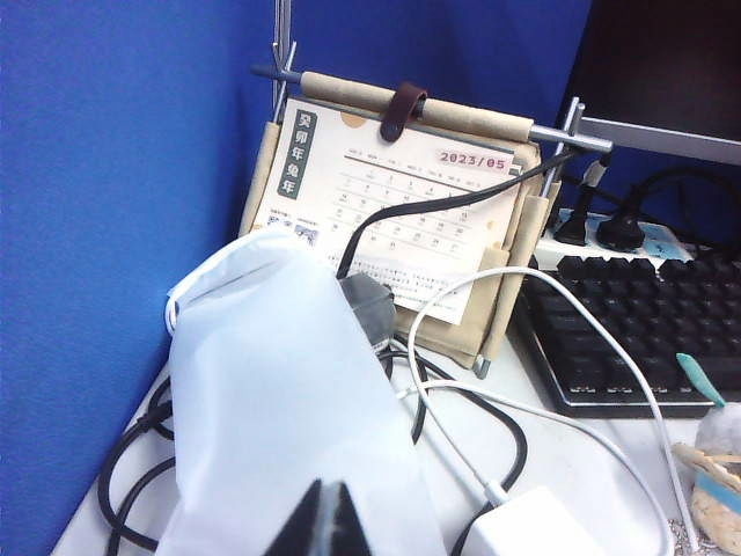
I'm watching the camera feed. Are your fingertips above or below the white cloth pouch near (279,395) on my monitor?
Below.

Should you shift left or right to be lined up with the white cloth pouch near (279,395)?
Left.

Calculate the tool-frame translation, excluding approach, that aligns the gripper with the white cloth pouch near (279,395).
Left 0.036 m, down 0.077 m.

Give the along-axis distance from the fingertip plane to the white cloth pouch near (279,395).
0.112 m.

